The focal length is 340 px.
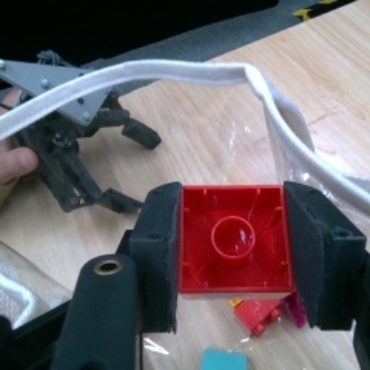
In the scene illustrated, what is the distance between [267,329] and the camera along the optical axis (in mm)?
264

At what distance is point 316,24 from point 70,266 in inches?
17.33

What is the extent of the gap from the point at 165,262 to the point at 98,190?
246mm

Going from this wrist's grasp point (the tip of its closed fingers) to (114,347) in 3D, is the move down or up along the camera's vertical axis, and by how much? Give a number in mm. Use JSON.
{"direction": "down", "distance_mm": 18}

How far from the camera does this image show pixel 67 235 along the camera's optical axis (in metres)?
0.336

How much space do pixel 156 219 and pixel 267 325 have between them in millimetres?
223

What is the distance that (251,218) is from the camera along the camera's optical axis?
0.368 ft

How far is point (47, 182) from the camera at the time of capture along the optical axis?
30.2cm

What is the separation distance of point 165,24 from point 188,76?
1.299 metres

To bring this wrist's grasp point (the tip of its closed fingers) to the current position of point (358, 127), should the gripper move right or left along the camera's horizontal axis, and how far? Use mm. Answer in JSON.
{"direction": "right", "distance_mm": 175}

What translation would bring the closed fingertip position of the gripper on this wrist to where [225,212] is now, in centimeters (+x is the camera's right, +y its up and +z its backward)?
(-0.1, -0.3, -0.2)

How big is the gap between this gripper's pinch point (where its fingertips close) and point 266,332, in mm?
194

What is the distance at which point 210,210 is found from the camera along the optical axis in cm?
11.4

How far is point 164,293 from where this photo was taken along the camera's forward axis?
0.075m

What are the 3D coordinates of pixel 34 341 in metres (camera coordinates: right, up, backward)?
(-0.028, -0.029, -0.063)

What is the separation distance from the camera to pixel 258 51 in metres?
0.441

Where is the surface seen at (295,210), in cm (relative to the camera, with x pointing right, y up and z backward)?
(3.0, -0.7, -9.1)

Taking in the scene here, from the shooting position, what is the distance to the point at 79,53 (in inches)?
50.93

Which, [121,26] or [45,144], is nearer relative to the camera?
[45,144]

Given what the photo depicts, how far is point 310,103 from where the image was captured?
1.252ft

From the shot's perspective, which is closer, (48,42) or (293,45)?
(293,45)

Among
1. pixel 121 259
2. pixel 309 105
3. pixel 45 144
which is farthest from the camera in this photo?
pixel 309 105

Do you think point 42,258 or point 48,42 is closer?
point 42,258

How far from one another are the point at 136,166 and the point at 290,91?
203 mm

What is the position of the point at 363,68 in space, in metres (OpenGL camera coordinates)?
(0.220, 0.143, -0.399)

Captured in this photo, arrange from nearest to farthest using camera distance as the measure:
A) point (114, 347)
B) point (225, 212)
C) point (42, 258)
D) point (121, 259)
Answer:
point (114, 347), point (121, 259), point (225, 212), point (42, 258)

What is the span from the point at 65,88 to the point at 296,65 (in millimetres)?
320
